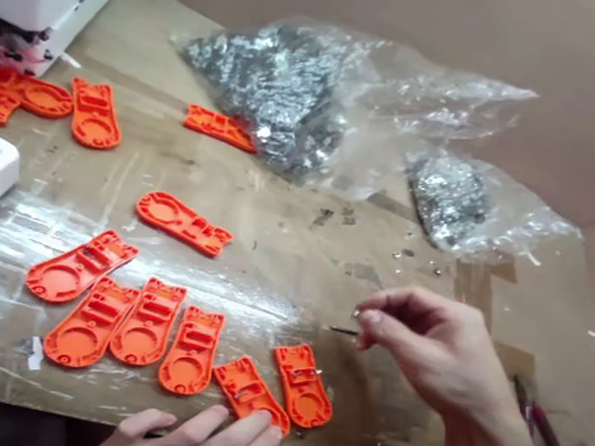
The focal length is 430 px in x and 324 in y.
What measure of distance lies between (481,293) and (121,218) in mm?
452

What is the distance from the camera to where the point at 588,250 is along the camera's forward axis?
2.724ft

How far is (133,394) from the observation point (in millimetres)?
266

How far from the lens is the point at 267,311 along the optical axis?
37.7 cm

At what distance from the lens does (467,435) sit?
303 mm

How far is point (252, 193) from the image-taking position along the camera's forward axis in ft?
1.494

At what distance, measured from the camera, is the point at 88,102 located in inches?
15.48

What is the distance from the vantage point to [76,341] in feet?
0.862

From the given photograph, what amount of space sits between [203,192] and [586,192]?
0.678 metres

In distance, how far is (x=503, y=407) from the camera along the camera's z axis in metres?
0.294

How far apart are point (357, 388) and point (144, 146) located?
0.356 m

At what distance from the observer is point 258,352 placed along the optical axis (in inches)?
13.67

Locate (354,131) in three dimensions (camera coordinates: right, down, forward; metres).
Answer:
(0.058, -0.130, 0.556)

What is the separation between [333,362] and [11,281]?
0.288m

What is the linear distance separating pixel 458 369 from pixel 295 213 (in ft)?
0.835

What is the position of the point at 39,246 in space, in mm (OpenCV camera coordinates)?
(-188, 19, 294)

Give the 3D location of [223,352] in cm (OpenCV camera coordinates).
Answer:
(-5.8, 13.7, 32.6)
